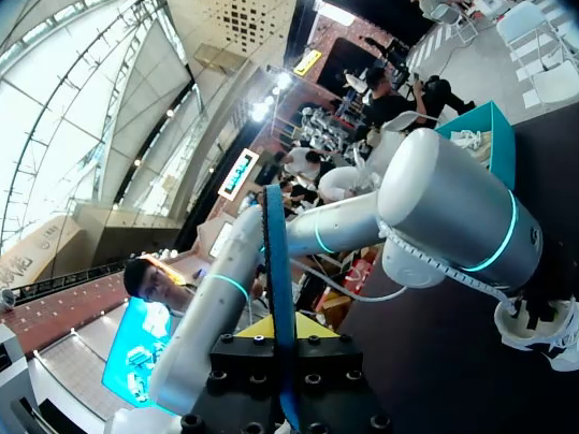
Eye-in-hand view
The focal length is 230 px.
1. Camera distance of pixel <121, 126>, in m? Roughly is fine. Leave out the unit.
3.8
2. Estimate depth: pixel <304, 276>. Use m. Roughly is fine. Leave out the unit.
2.7
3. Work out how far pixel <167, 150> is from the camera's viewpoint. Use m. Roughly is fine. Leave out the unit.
5.7
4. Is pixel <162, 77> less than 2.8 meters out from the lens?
no
